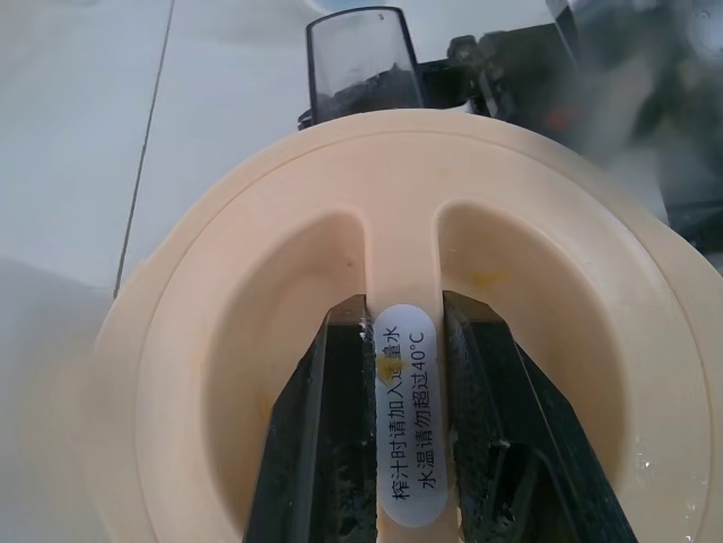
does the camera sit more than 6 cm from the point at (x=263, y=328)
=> yes
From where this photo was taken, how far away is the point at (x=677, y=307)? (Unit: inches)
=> about 3.6 in
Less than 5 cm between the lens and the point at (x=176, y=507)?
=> no
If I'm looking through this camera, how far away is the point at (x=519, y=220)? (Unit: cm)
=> about 10.1 cm
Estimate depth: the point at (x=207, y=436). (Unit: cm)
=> about 9.2 cm
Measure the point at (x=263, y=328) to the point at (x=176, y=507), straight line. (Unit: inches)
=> about 1.6 in
